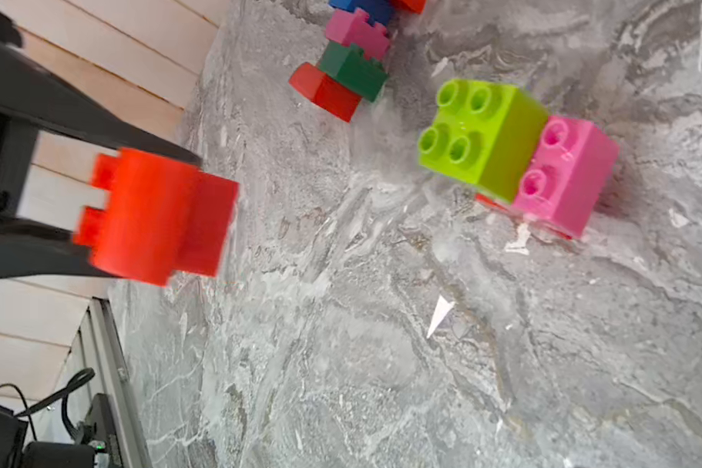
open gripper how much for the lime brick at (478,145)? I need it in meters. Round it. 0.04 meters
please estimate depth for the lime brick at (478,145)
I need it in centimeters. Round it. 16 centimeters
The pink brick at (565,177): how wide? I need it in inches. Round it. 1 inch
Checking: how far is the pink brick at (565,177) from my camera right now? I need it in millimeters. 162 millimeters
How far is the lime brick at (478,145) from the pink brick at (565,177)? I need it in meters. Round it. 0.03 meters
